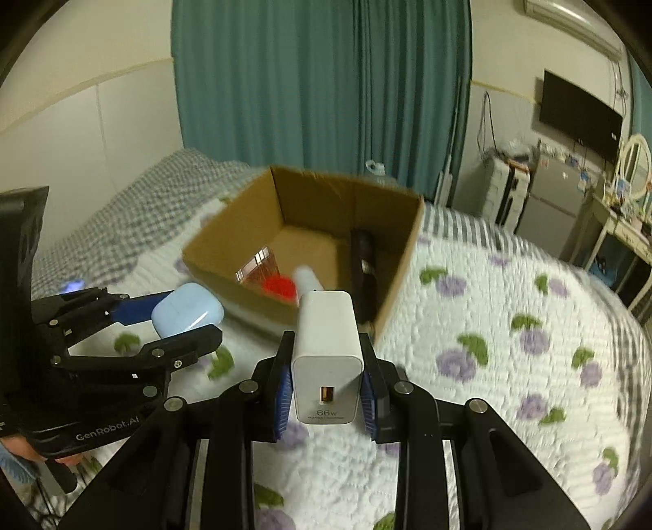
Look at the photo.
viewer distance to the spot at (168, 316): 137 millimeters
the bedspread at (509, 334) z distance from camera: 242 millimeters
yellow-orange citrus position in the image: No yellow-orange citrus visible
